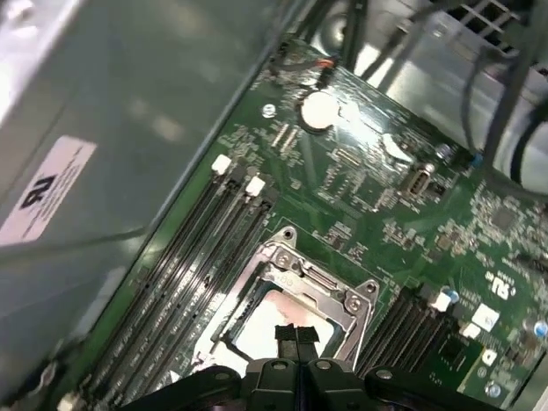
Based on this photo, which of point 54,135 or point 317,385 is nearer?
point 54,135

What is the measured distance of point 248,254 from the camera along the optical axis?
19.6 cm

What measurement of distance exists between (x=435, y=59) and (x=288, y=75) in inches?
3.73

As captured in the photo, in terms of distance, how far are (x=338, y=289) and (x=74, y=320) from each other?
0.456 feet

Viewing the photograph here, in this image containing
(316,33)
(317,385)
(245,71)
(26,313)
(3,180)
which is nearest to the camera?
(3,180)

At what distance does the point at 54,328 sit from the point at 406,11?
0.852ft

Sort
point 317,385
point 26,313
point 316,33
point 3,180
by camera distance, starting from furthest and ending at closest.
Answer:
point 316,33 → point 26,313 → point 317,385 → point 3,180

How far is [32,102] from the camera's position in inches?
2.50

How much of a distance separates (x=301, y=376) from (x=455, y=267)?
5.05 inches

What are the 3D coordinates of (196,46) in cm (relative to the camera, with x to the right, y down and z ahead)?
(-2.5, -5.2, 11.3)

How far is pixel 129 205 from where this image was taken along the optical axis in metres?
0.144

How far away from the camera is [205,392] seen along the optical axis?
93 millimetres

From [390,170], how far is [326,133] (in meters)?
0.042

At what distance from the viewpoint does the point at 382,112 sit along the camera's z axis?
19.9cm

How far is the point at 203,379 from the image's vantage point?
99 millimetres

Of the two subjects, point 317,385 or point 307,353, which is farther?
point 307,353

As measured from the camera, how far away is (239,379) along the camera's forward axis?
0.103 m

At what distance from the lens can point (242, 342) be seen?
7.53 inches

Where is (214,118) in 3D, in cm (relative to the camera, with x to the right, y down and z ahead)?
(-3.1, -4.6, 18.1)

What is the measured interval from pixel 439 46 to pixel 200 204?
17.4cm

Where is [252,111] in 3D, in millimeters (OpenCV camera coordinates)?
(-12, -53, 197)

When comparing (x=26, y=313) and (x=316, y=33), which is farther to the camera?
(x=316, y=33)

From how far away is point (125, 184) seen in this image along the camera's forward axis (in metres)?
0.128
